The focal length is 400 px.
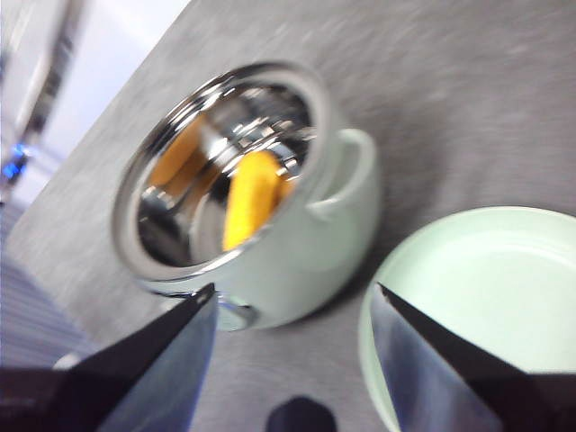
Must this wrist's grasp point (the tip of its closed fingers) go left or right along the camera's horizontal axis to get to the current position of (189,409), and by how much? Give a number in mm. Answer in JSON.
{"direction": "left", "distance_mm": 27}

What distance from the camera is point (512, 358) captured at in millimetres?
280

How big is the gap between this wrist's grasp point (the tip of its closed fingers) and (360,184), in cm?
15.9

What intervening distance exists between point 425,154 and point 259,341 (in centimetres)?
25.0

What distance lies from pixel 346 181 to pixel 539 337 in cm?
17.1

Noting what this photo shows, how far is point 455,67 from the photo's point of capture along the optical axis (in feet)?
1.472

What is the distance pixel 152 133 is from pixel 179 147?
3.0 cm

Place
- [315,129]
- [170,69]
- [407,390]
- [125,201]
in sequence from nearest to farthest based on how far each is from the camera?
[407,390], [315,129], [125,201], [170,69]

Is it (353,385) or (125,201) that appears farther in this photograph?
(125,201)

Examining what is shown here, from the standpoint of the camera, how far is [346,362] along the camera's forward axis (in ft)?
1.136

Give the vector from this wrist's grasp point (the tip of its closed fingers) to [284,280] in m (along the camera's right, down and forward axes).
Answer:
(-0.008, 0.025, 0.179)

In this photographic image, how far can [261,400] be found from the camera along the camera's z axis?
369mm

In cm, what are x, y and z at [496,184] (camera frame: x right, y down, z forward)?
(17.5, -2.6, 35.5)

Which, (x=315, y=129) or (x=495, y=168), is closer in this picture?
(x=315, y=129)

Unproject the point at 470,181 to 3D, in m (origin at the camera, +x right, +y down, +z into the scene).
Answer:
(0.159, -0.030, 0.370)

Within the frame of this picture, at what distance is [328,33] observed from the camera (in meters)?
0.616

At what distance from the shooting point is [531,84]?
1.277ft

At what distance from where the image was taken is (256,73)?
39.0 centimetres

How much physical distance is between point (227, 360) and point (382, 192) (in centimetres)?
22.7

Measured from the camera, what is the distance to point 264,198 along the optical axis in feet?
1.308

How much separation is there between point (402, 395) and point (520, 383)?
0.049 metres

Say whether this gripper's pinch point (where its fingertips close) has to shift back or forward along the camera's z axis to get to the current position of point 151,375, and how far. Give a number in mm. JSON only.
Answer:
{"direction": "back", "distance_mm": 52}

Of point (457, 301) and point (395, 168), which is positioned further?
point (395, 168)

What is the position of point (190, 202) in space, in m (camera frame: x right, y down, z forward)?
(-0.117, -0.013, 0.453)

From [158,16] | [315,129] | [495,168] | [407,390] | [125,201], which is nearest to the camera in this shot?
[407,390]

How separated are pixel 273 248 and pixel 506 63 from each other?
1.046 feet

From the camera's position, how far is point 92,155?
837 millimetres
